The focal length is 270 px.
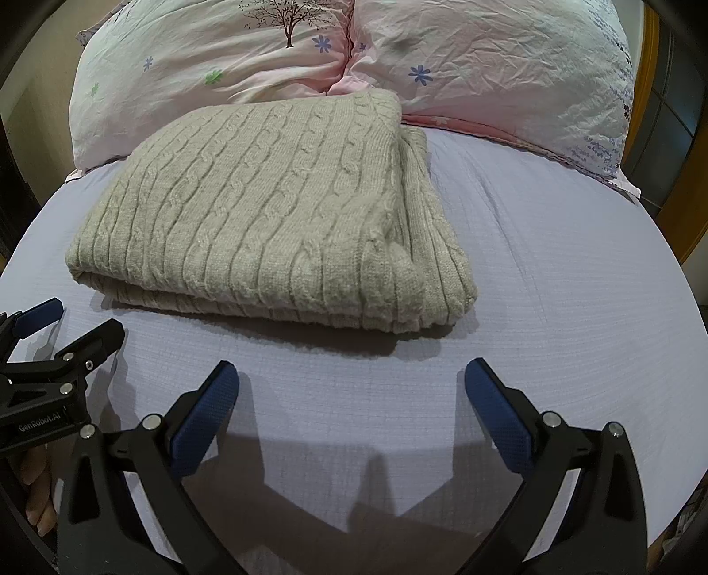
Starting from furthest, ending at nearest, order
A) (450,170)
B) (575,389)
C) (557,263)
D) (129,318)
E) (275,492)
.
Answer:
(450,170)
(557,263)
(129,318)
(575,389)
(275,492)

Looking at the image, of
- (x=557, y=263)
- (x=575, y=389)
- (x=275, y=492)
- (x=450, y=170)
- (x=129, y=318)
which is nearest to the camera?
(x=275, y=492)

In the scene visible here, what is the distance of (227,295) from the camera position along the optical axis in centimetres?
10.8

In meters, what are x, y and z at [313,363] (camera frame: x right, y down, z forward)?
(-0.017, 0.034, 0.124)

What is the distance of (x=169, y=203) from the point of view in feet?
0.405

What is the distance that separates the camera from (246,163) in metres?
0.137

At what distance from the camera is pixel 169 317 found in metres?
0.134

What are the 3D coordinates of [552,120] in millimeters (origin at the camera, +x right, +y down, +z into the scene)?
(249, -212, 216)

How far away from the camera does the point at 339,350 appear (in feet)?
0.418

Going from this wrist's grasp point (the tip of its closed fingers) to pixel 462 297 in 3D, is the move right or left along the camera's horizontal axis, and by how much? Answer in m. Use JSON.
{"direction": "right", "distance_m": 0.047}

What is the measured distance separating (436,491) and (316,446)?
2.20 inches

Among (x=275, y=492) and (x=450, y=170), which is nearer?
(x=275, y=492)

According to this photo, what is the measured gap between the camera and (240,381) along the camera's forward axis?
0.117 m

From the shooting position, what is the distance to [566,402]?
0.107 metres

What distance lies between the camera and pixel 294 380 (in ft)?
0.390

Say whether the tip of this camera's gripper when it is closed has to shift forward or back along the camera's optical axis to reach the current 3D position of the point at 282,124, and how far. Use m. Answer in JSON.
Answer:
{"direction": "forward", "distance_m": 0.025}

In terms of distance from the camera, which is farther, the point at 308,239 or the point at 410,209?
the point at 410,209

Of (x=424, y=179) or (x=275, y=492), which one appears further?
(x=424, y=179)

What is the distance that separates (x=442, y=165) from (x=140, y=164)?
250 mm

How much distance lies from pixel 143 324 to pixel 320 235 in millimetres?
126

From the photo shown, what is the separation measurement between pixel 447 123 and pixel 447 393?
30.1cm

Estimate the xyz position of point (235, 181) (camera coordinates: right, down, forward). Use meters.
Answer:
(-0.063, -0.060, 0.130)

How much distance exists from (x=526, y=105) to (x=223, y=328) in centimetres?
37.2

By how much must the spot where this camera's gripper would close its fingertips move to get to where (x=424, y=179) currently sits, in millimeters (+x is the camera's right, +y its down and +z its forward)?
(41, -101, 15)

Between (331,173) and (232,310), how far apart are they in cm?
8.3

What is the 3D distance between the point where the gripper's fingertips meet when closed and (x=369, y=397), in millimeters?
19

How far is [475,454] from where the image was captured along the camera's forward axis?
9.8cm
